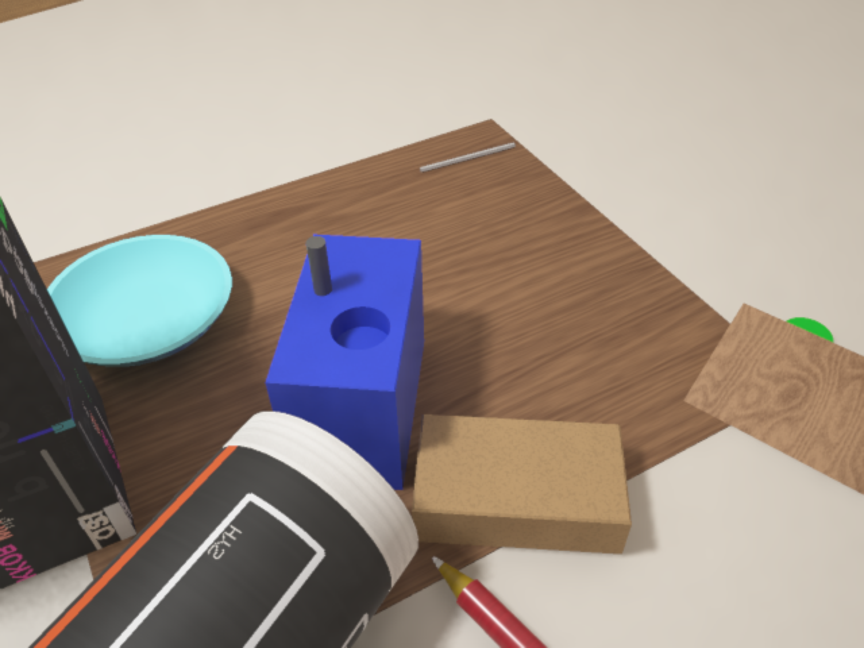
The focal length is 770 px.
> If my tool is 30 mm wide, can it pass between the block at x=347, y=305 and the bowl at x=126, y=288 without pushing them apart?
Yes.
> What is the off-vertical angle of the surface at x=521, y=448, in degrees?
90°.
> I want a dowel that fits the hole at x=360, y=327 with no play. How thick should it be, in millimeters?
21 mm.
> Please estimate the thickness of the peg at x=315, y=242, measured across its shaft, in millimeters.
7 mm.
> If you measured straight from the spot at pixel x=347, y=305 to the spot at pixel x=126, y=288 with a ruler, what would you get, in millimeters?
146 mm.
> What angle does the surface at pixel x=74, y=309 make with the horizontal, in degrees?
42°.
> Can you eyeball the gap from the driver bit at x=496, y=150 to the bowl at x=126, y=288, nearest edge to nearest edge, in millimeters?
131 mm.
